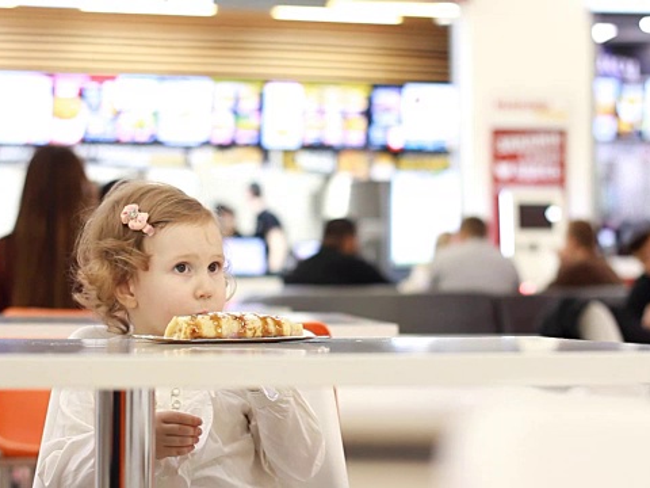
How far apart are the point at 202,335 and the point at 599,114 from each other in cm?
893

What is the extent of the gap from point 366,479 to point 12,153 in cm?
510

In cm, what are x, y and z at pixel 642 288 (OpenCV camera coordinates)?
(141, 20, 549)

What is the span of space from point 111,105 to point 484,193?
2808mm

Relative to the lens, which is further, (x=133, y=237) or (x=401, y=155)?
(x=401, y=155)

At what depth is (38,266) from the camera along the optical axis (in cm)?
352

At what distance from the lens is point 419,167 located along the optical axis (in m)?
9.45

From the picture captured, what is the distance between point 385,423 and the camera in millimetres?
5437

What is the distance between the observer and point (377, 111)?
9.46 m

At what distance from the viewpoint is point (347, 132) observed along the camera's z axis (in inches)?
368

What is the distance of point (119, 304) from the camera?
1.69 m

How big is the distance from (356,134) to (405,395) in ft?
14.3

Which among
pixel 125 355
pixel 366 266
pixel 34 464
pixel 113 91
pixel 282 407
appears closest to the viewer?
pixel 125 355

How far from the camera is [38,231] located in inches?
139

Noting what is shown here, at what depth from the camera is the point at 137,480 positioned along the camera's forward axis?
130 centimetres

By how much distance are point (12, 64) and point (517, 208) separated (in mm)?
3942

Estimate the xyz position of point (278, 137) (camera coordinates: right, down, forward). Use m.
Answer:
(-0.35, -0.80, 9.22)

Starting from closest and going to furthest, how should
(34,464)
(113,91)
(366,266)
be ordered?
(34,464)
(366,266)
(113,91)

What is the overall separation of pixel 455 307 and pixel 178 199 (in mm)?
4358

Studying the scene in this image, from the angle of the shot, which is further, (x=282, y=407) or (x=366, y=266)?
(x=366, y=266)

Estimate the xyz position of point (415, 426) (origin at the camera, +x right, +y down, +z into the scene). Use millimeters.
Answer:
(398, 805, 5437)

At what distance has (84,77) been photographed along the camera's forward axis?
893cm

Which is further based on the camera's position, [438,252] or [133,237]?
[438,252]
